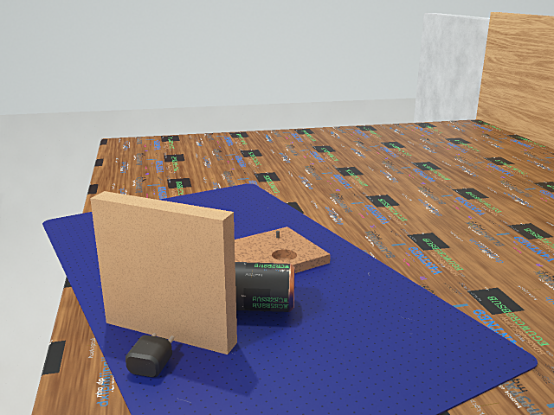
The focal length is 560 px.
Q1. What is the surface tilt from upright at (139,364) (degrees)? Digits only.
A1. 0

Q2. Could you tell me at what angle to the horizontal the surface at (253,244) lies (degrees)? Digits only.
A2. 0

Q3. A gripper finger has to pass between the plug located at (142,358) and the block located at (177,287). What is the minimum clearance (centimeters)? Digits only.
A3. 1.0

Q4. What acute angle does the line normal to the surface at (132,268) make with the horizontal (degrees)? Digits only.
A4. 0

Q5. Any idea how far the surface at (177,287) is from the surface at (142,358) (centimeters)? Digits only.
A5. 7.4

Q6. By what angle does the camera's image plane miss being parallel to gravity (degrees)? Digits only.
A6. 22

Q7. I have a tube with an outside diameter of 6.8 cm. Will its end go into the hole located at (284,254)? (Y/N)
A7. N.

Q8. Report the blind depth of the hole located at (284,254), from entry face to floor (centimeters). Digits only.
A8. 1.2

